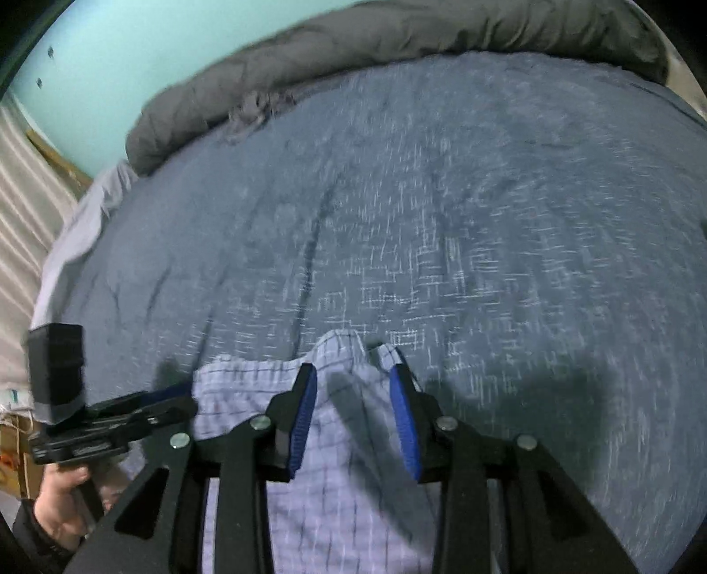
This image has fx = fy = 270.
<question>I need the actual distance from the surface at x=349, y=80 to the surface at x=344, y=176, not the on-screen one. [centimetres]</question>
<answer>Just about 37.7 centimetres.</answer>
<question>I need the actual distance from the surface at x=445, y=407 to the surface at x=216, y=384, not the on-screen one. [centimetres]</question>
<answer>Just about 16.2 centimetres.</answer>
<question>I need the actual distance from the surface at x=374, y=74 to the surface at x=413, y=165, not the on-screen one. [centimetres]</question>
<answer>Just about 37.9 centimetres.</answer>
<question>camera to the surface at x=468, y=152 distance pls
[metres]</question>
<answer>Roughly 0.232 metres.</answer>
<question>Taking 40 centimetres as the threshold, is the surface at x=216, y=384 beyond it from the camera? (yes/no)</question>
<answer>No</answer>
